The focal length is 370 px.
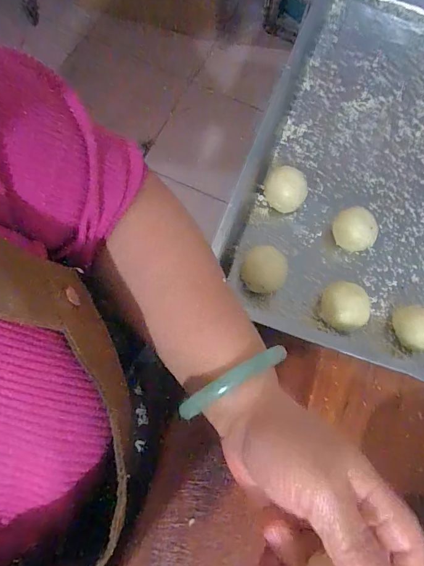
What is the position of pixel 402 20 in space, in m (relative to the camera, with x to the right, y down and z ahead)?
(0.297, -0.405, 0.551)

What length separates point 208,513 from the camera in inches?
12.63

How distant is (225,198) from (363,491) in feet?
0.897

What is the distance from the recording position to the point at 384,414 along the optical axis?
0.365 meters

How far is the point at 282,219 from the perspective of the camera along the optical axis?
426mm

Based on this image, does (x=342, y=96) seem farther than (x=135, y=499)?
Yes

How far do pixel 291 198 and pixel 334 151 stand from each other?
4.61 inches

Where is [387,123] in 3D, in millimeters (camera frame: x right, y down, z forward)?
(239, -217, 482)

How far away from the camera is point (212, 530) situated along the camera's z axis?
31.6 cm

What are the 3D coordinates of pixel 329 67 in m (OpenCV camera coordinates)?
(0.168, -0.302, 0.510)

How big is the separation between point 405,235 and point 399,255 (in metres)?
0.031

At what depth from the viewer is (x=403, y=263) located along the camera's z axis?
406 millimetres

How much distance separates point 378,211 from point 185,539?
39.7cm

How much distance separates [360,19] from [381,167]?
0.263 meters

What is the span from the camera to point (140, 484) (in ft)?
1.084

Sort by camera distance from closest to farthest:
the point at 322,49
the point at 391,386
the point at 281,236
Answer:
the point at 391,386
the point at 281,236
the point at 322,49

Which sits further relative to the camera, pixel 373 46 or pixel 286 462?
pixel 373 46

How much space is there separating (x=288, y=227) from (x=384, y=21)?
0.398m

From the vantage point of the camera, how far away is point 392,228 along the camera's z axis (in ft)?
1.399

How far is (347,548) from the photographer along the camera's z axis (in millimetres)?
153

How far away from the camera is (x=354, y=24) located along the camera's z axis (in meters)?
0.543

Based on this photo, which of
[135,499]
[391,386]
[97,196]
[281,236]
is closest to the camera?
[97,196]

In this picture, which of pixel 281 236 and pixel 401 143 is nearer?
pixel 281 236
